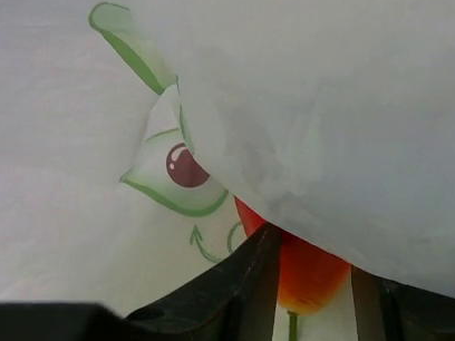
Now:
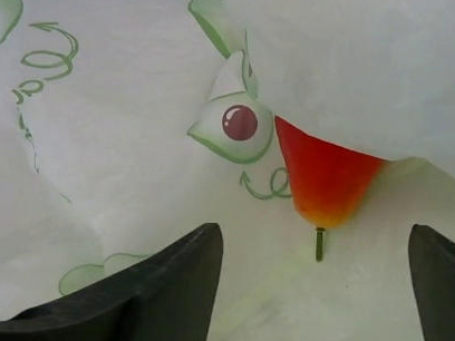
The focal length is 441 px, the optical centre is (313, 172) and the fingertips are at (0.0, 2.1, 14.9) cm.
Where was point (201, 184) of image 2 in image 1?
[142, 242]
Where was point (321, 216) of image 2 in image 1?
[296, 303]
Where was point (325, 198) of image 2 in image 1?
[302, 281]
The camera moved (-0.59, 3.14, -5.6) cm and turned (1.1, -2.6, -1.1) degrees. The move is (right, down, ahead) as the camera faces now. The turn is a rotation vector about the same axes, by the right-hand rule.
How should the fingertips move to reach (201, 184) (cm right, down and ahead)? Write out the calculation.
In image 1: (142, 242)
Lens distortion: small
Corrected for the turn = (142, 242) rotated by (-1.1, 2.6, 1.1) degrees = (163, 246)
Parallax in y = 246 − 184 = 62 px
Pixels from centre = 246 − 172 = 74 px
Depth = (focal length × move down − pixels from centre × move ahead) ÷ parallax = (441 × 3.14 − 74 × (-5.6)) ÷ 62 = (1384.74 − (-414.4)) ÷ 62 = 1799.14 ÷ 62 = 29.0 cm
Right of the camera = (x − centre x) × depth ÷ focal length = (201 − 313) × 29.0 ÷ 441 = -7.4 cm
Down from the camera = (y − centre y) × depth ÷ focal length = (184 − 172) × 29.0 ÷ 441 = 0.8 cm
Offset = (right, down, depth) − fingertips = (-7.4, 0.8, 29.0) − (0.0, 2.1, 14.9) = (-7.4, -1.3, 14.1) cm
Would the fingertips close on that exact spot? no
